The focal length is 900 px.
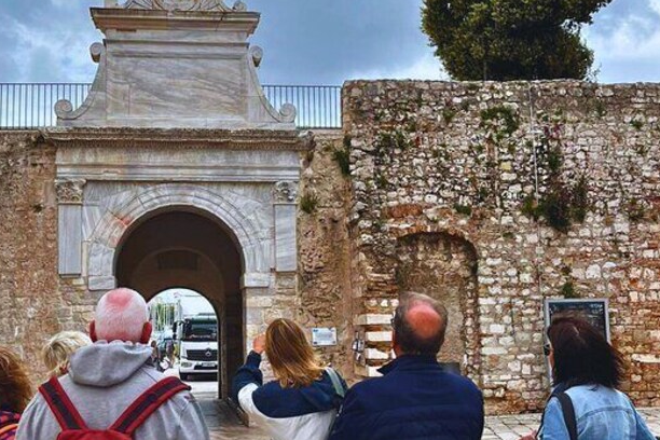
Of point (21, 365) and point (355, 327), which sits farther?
point (355, 327)

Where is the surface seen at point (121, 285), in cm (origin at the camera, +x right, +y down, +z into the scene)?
(-412, 129, 1771)

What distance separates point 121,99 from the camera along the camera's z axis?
46.0 feet

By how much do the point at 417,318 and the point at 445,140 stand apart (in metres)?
11.2

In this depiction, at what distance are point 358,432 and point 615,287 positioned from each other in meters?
11.9

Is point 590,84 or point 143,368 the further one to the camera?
point 590,84

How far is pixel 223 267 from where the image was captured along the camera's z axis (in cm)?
1867

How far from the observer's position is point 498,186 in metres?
14.6

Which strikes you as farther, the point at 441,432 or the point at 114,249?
the point at 114,249

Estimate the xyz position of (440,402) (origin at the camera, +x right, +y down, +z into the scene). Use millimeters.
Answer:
(427, 708, 3531)

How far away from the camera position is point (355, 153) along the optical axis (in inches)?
567

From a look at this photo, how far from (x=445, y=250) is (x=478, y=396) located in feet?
36.0

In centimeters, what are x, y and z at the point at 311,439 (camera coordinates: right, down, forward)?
(-9, 100, 415)

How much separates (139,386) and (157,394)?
0.08 meters

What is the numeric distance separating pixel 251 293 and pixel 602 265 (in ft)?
18.2

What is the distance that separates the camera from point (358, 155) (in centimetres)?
1441

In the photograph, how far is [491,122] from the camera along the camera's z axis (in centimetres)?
1477

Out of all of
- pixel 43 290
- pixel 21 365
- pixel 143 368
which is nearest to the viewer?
pixel 143 368

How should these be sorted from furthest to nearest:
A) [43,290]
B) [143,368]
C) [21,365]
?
1. [43,290]
2. [21,365]
3. [143,368]

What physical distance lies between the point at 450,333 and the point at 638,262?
10.5ft

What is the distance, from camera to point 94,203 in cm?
1392

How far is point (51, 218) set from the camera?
13.9 meters

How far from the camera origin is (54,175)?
45.8ft
